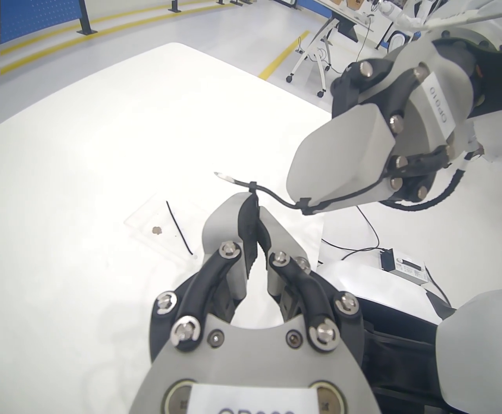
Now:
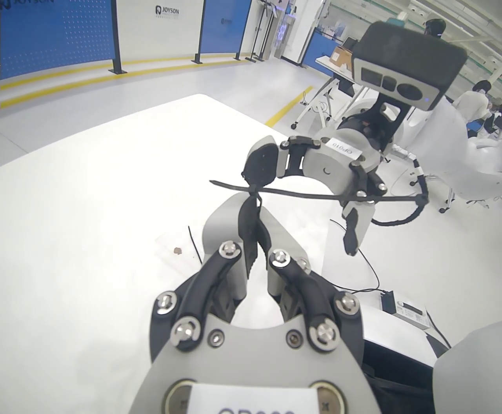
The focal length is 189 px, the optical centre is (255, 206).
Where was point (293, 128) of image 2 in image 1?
[289, 80]
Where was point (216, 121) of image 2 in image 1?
[194, 74]
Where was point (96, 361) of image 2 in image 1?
[76, 356]
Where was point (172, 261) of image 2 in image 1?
[152, 242]
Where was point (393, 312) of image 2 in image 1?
[392, 269]
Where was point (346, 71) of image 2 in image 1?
[346, 10]
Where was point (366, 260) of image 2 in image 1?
[367, 220]
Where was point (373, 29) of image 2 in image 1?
out of view
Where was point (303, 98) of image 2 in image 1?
[299, 46]
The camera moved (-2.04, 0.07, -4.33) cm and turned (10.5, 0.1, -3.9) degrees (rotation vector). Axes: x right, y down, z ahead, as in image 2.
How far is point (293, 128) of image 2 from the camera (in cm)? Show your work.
Same point in image 1: (289, 80)
Lens distortion: small
Corrected for the turn = (289, 80) rotated by (-10.5, -0.1, 3.9) degrees = (292, 127)
Disparity in x = 292 − 293 = -1 px, too small to triangulate
Estimated depth ≈ 230.8 cm
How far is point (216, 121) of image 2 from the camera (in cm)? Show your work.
Same point in image 1: (194, 74)
Lens distortion: too large to triangulate
Estimated depth ≈ 60.9 cm
